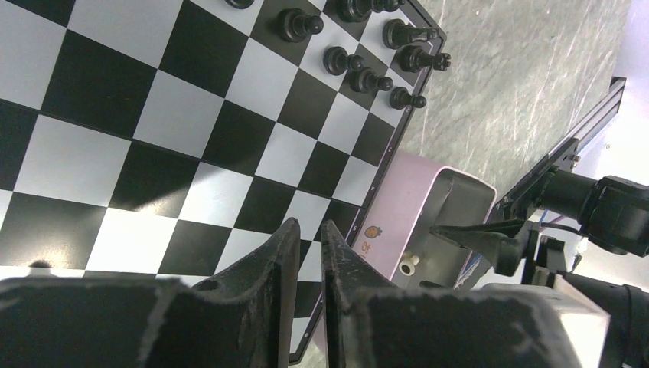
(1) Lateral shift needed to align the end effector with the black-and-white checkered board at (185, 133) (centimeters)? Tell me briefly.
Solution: 5.9cm to the left, roughly.
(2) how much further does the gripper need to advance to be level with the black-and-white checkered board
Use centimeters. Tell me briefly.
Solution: 3.6cm in the pointing direction.
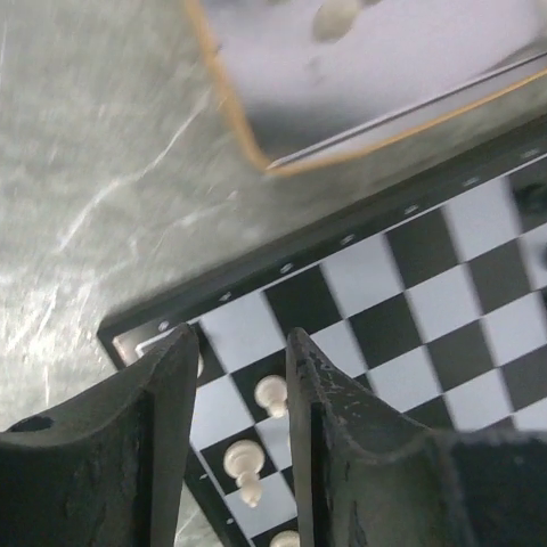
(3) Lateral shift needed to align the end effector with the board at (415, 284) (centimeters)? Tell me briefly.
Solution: 8.1cm to the right, roughly.
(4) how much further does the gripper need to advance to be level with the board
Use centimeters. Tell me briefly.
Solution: 7.0cm in the pointing direction.
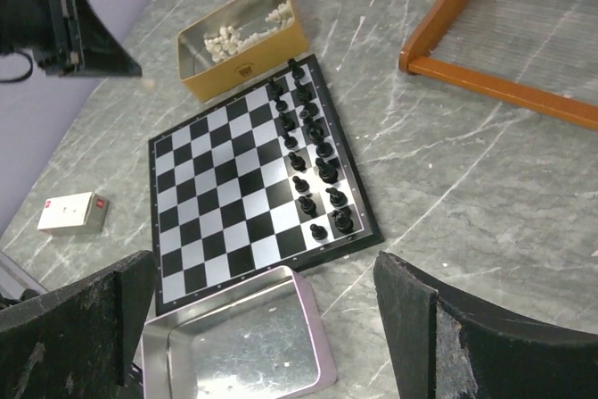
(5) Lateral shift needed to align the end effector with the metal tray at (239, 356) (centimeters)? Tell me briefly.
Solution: 3.7cm to the left, roughly.
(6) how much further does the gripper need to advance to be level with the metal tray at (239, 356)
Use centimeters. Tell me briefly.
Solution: 6.8cm in the pointing direction.
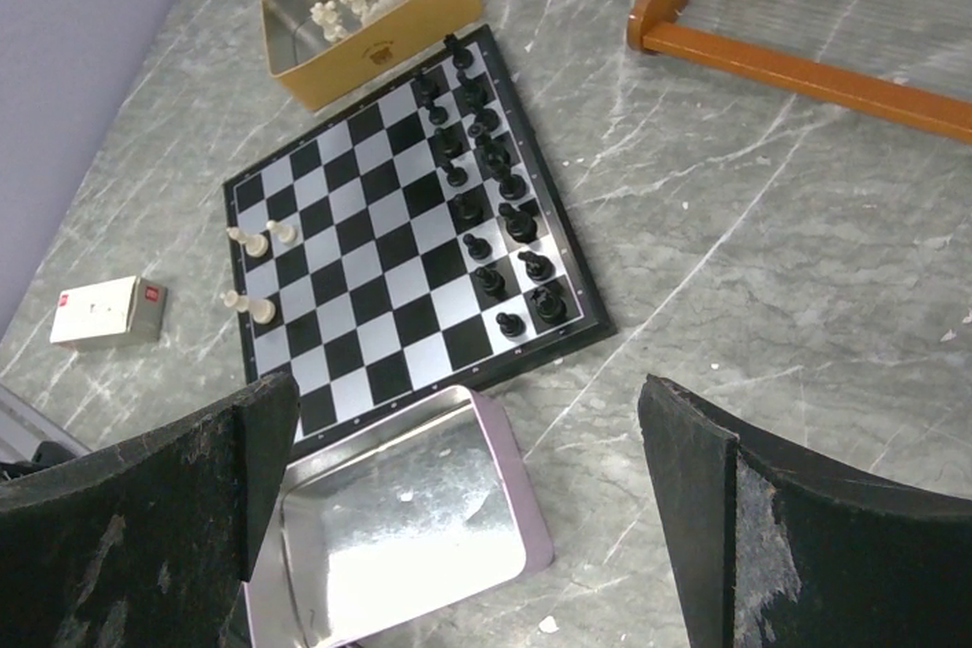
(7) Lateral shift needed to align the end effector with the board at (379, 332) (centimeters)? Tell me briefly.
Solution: 7.5cm to the left, roughly.
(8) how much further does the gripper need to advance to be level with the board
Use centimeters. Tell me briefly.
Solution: 18.9cm in the pointing direction.
